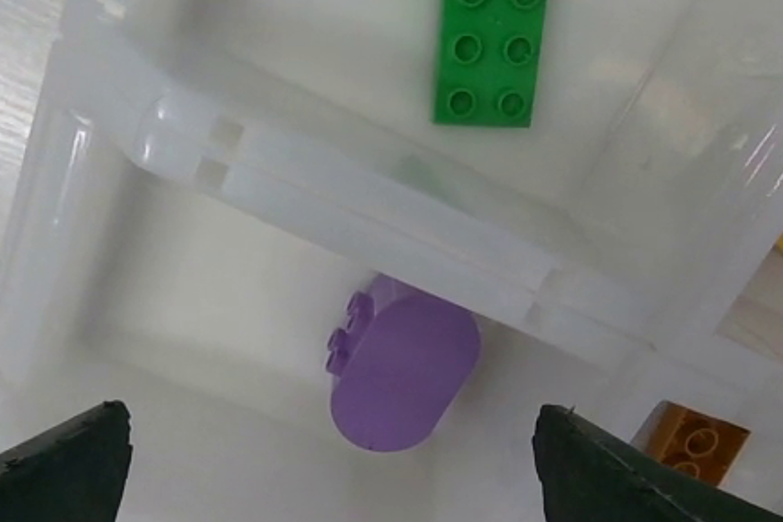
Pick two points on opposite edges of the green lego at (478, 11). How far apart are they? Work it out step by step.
Real span: about 3.1 cm
Edge pixels: (441, 9), (543, 17)
Span in the image = sqrt((543 - 441)^2 + (17 - 9)^2) = 102 px
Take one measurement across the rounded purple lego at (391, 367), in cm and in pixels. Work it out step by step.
Real span: about 4.7 cm
Edge pixels: (332, 338), (453, 399)
Span in the image = sqrt((453 - 332)^2 + (399 - 338)^2) = 136 px
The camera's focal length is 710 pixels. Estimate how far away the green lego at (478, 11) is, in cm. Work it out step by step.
Depth = focal length * real span / span in the image = 710 * 3.1 / 102 = 21.6 cm
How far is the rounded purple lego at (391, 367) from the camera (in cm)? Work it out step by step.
Depth = focal length * real span / span in the image = 710 * 4.7 / 136 = 24.5 cm
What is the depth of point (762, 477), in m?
0.299
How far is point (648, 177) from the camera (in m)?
0.205
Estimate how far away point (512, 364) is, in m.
0.244
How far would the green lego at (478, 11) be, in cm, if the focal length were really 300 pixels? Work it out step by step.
Depth = focal length * real span / span in the image = 300 * 3.1 / 102 = 9.1 cm
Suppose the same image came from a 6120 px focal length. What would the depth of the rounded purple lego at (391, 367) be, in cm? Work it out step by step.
Depth = focal length * real span / span in the image = 6120 * 4.7 / 136 = 211.5 cm
